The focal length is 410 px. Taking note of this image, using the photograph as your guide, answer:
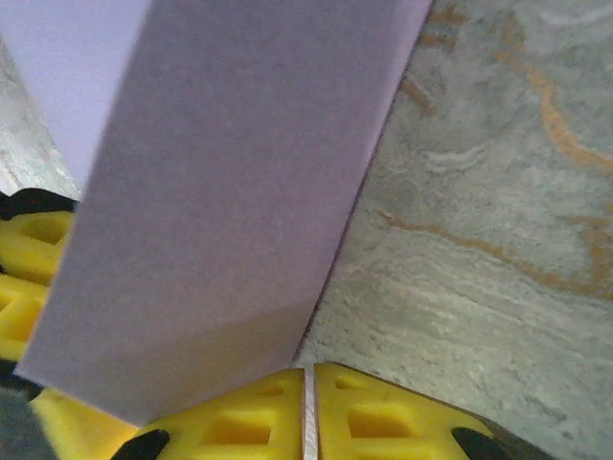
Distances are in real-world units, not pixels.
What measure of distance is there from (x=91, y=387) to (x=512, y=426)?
66mm

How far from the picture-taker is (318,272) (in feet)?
0.262

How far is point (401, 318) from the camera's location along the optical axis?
0.240 ft

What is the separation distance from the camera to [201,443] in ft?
0.204

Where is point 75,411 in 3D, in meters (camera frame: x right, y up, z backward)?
(-0.043, -0.034, -0.075)

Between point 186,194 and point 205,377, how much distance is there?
0.037 metres

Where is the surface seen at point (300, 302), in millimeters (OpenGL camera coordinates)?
(-1, -15, -83)

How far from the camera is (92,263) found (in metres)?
0.054

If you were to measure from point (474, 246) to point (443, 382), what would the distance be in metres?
0.027

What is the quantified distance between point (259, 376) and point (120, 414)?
0.097 ft

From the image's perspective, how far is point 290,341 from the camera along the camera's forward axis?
0.090m

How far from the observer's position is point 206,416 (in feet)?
0.227

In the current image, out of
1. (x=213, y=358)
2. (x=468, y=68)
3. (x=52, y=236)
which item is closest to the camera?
(x=468, y=68)

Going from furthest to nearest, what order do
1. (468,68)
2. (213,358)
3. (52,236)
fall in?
1. (52,236)
2. (213,358)
3. (468,68)

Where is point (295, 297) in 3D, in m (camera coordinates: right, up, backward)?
(-0.002, -0.013, -0.081)

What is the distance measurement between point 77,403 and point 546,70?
9.0 centimetres

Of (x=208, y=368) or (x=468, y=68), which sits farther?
(x=208, y=368)

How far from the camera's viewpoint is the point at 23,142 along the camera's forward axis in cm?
24.2

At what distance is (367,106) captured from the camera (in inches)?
2.40

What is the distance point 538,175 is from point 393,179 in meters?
0.021

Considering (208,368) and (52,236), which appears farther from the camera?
(52,236)

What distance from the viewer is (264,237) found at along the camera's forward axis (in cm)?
6.7
